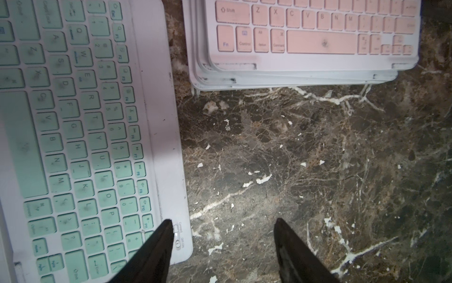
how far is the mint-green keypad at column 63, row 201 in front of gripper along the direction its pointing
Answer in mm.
40 mm

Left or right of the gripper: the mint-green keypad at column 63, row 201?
Left

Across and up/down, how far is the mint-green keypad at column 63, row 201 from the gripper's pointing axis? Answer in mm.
Left 142 mm, down 23 mm

